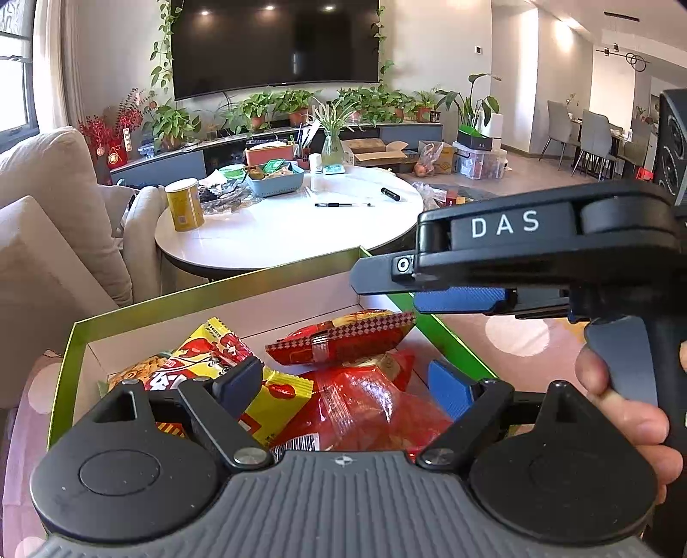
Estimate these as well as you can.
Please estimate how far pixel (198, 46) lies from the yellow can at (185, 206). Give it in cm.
About 175.8 cm apart.
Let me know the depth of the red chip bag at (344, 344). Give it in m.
Depth: 0.191 m.
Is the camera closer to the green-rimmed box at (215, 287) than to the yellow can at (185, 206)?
Yes
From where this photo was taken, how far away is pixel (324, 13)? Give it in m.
It's about 1.736 m away.
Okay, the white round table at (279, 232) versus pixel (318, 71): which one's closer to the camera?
The white round table at (279, 232), I think.
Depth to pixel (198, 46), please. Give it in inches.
Roughly 60.9 in from the viewpoint.
